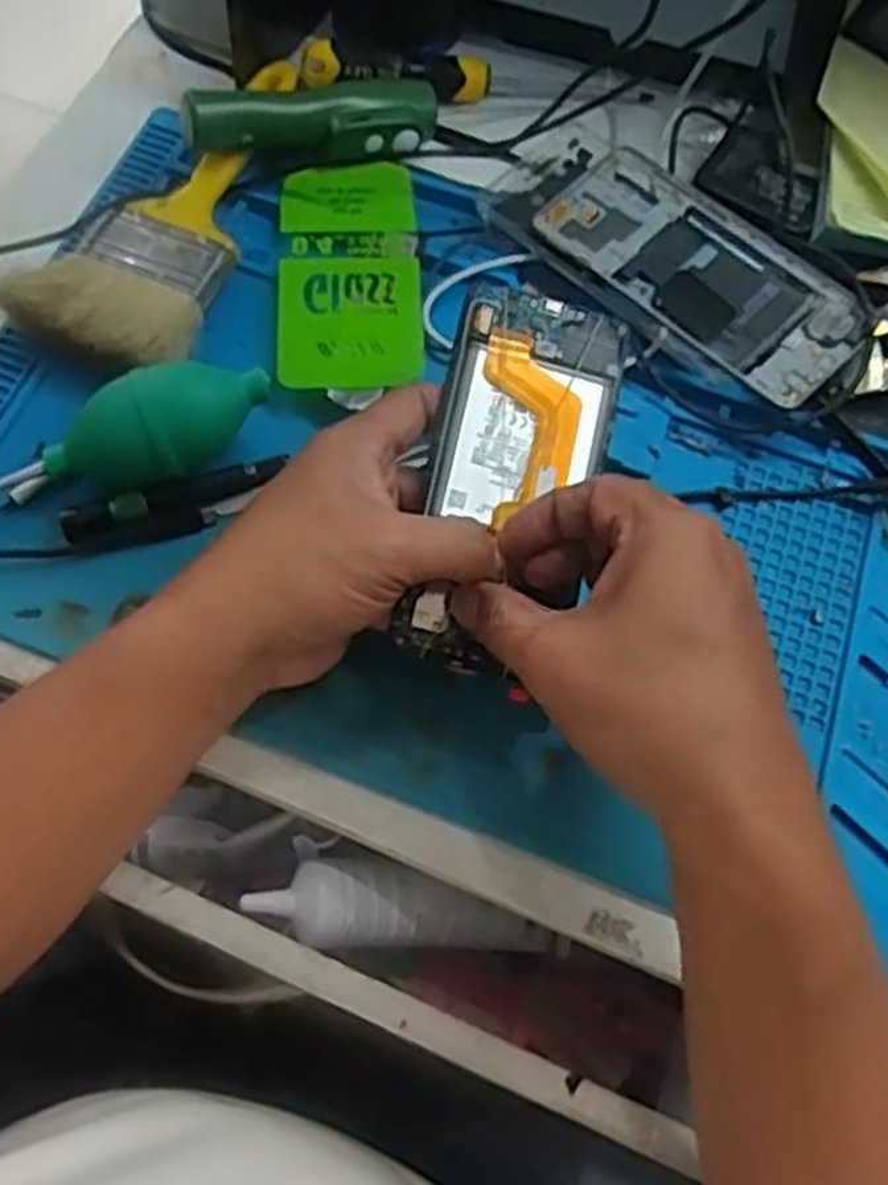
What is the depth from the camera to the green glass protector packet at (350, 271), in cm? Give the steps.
Edge pixels: (350, 165), (349, 410)
True span across the view ≈ 12.4 cm
Span in pixels = √((350 - 349)² + (410 - 165)²) = 245 px
Focal length ≈ 960 px
Distance from the camera = focal length × true span / span in pixels = 960 × 12.4 / 245 = 48.6 cm
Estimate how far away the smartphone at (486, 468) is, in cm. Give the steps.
Edge pixels: (553, 298), (466, 671)
True span across the view ≈ 15.9 cm
Span in pixels = √((553 - 466)² + (671 - 298)²) = 383 px
Distance from the camera = focal length × true span / span in pixels = 960 × 15.9 / 383 = 39.9 cm
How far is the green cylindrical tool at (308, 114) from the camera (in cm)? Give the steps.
Edge pixels: (182, 130), (438, 113)
True span across the view ≈ 13.6 cm
Span in pixels = √((438 - 182)² + (130 - 113)²) = 257 px
Distance from the camera = focal length × true span / span in pixels = 960 × 13.6 / 257 = 50.8 cm
